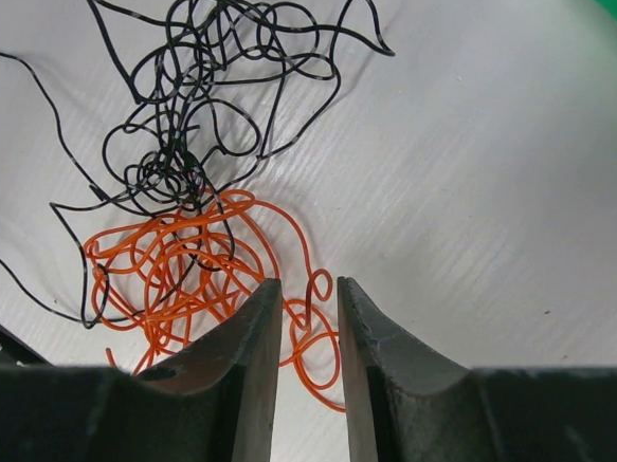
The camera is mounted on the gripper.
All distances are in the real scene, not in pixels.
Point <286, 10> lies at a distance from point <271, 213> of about 8.4 centimeters.
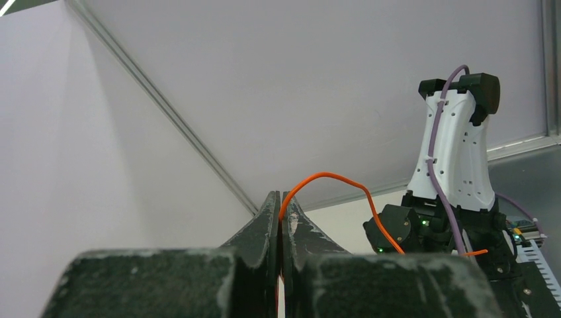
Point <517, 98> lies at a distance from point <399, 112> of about 29.3 centimeters.
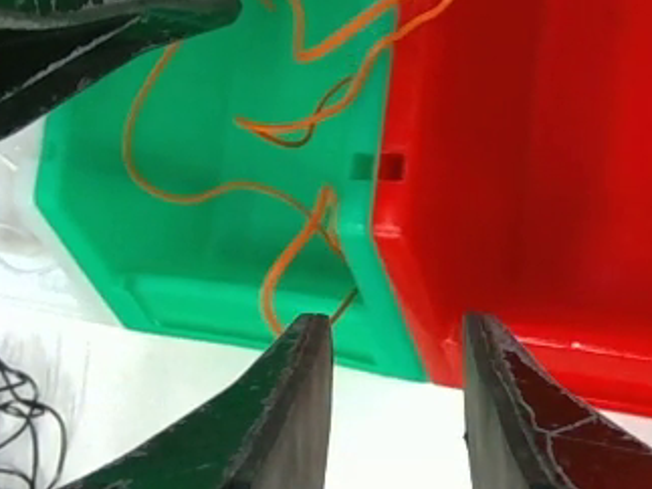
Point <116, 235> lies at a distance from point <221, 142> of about 6.0 centimeters.
